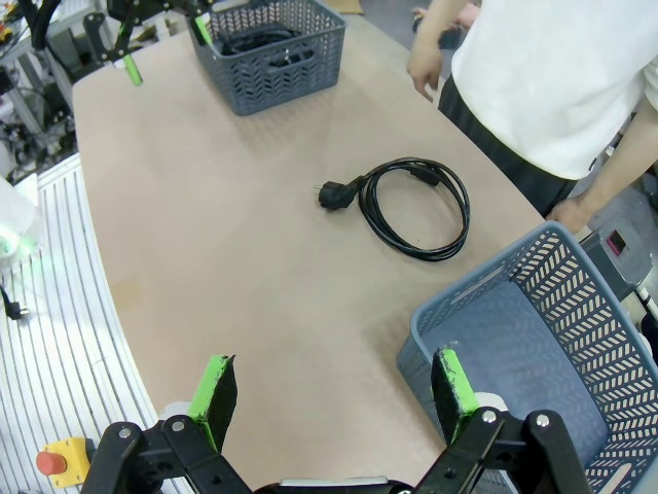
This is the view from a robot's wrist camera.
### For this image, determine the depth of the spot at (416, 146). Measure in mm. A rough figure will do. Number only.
567

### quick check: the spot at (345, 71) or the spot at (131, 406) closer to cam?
spot at (131, 406)

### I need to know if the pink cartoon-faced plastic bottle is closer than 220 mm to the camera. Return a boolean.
Not in the image

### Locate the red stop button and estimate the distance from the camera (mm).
(51, 464), 357 mm

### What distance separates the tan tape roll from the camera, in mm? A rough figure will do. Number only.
Not in this picture

